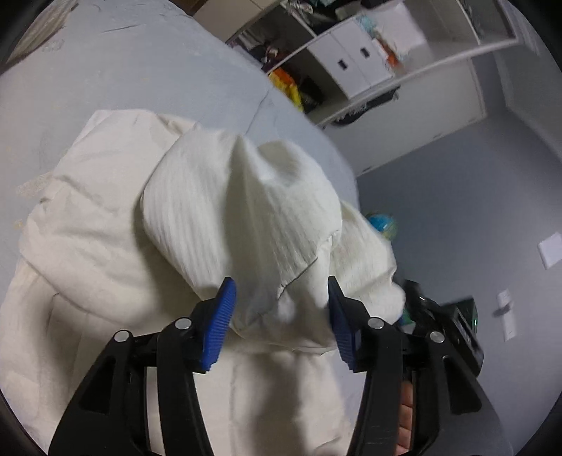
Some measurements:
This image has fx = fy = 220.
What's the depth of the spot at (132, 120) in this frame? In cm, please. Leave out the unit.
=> 21.8
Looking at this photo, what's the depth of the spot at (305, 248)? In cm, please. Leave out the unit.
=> 12.4
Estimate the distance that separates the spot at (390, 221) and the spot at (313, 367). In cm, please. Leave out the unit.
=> 145.8
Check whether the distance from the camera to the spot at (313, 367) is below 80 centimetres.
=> Yes
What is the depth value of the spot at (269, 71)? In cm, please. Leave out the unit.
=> 118.8
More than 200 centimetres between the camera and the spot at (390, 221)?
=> No
